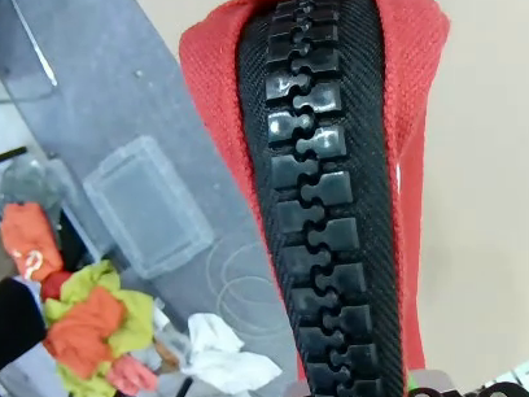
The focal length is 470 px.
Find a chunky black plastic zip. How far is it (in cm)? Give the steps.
Location: (332, 319)
Opposite edges: (282, 254), (359, 244)
Apparent size = sqrt((359 - 282)^2 + (254 - 244)^2) = 78 px
True size ≈ 1.3 cm
Distance = focal length * true size / apparent size = 470 * 1.3 / 78 = 7.8 cm
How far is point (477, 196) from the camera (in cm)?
39.8
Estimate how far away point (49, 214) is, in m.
1.264
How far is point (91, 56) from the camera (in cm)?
125.1
